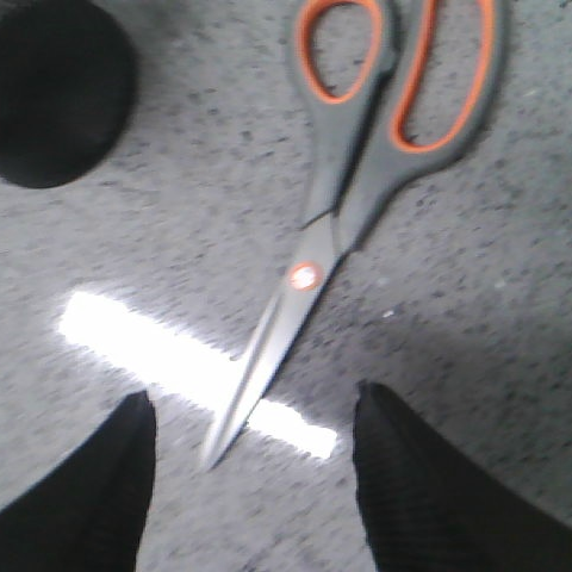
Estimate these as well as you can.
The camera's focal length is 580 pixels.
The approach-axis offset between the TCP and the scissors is 4.3 inches.
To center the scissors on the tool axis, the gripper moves 1.5 inches to the right and 1.4 inches up.
